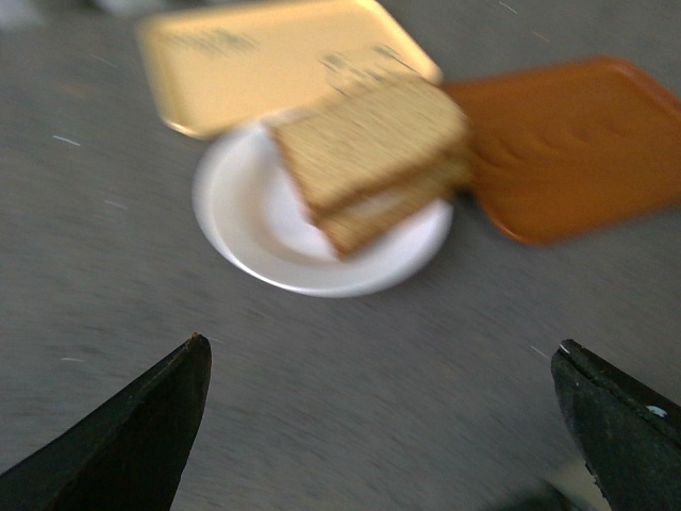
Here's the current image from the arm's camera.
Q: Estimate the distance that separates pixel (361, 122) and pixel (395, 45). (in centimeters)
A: 23.5
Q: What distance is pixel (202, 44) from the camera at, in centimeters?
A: 48.6
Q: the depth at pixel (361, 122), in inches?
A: 12.3
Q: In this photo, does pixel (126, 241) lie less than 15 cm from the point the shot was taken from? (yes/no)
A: no
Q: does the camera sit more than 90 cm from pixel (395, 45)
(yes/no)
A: no
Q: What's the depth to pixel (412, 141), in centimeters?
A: 30.3
